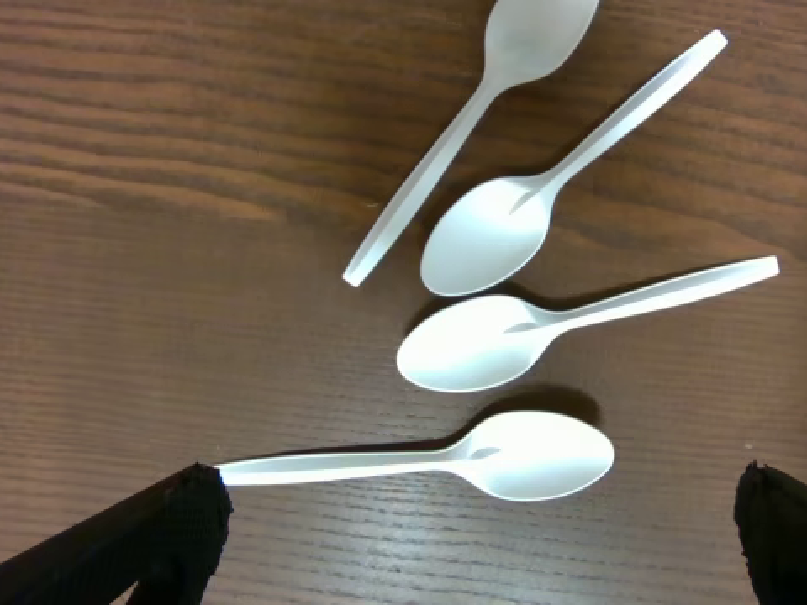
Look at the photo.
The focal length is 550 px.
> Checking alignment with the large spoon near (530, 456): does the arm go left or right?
right
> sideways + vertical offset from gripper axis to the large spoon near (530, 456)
right by 2.3 centimetres / down by 8.3 centimetres
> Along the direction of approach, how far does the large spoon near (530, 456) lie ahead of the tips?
10.4 centimetres
